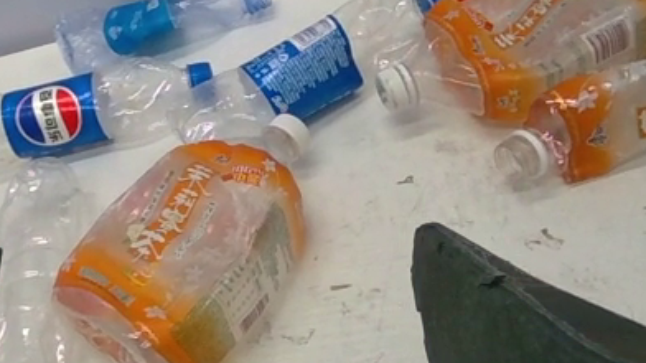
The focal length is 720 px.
<question>Scanning the photo from top to bottom, do you reach the orange bottle @ (177,268) before the blue label @ (307,76)?</question>
<answer>no</answer>
<question>To give the orange bottle @ (177,268) more sideways clearance from the blue label @ (307,76), which way should the orange bottle @ (177,268) be slid in the image, right or left?</question>
<answer>left</answer>
<question>Viewing this image upside down (turned, not mirrored), which side of the blue label @ (307,76) is the orange bottle @ (177,268) on, right or left?</question>
<answer>right</answer>
